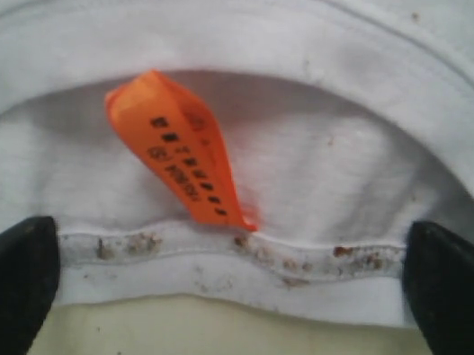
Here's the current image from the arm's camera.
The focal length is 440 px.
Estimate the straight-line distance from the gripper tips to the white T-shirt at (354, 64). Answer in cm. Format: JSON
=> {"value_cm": 6.0}
